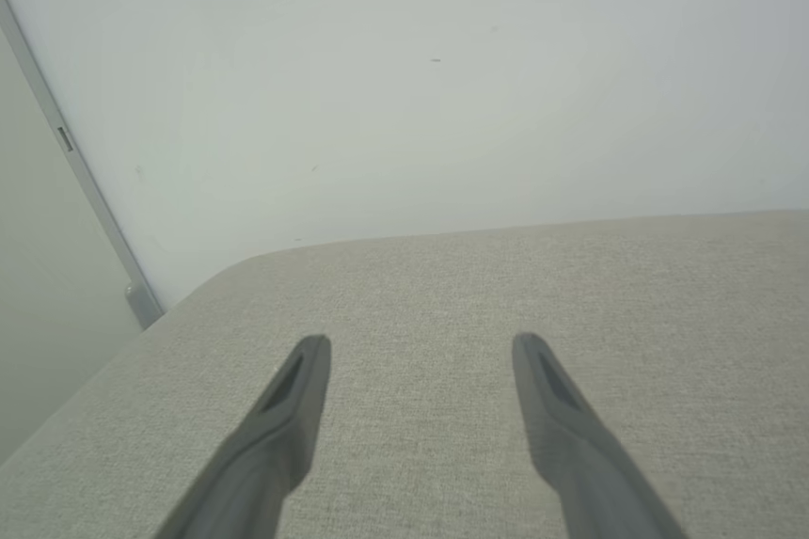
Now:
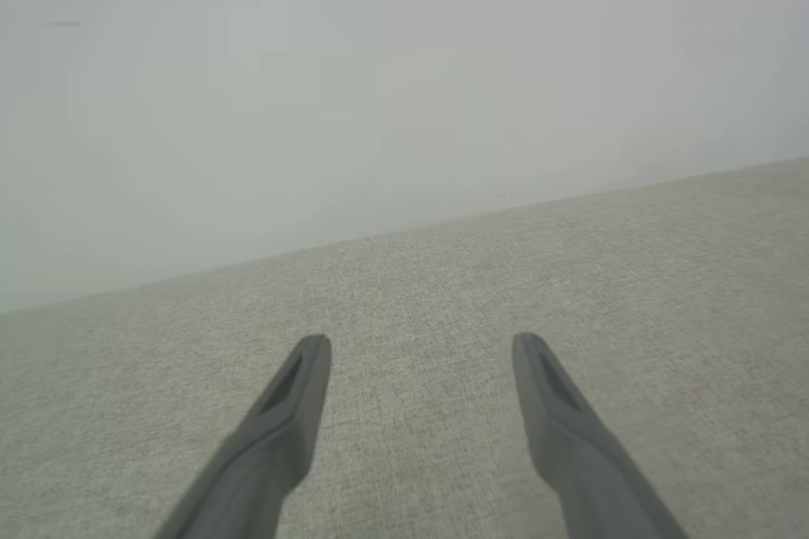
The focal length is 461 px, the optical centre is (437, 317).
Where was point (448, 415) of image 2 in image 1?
[691, 304]
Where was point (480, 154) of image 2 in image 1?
[714, 166]
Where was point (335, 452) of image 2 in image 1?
[627, 309]
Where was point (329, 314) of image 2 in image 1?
[611, 254]
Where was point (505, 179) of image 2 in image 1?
[733, 188]
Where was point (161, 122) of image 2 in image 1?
[482, 126]
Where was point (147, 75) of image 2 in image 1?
[481, 94]
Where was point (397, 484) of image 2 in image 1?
[663, 325]
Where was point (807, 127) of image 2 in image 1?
out of view
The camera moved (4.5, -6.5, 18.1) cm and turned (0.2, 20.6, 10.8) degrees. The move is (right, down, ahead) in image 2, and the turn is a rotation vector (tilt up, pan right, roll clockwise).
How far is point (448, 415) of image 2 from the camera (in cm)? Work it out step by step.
Same point in image 1: (691, 304)
Lens distortion: small
Without the rotation = (691, 304) rotated by (-0.2, -20.6, -10.8) degrees = (499, 280)
Disparity in y = 280 - 415 = -135 px
Pixels from centre = 280 - 317 = -37 px
Depth = (focal length · move down - pixels from centre · move ahead) / disparity = (461 · (-6.5) - (-37) · 18.1) / (-135) = (-2996.5 - (-669.7)) / (-135) = -2326.8 / (-135) = 17.2 cm
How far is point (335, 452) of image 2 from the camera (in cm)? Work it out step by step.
Same point in image 1: (627, 309)
Lens distortion: small
Without the rotation = (627, 309) rotated by (-0.2, -20.6, -10.8) degrees = (448, 293)
Disparity in y = 293 - 452 = -159 px
Pixels from centre = 293 - 317 = -24 px
Depth = (focal length · move down - pixels from centre · move ahead) / disparity = (461 · (-6.5) - (-24) · 18.1) / (-159) = (-2996.5 - (-434.4)) / (-159) = -2562.1 / (-159) = 16.1 cm
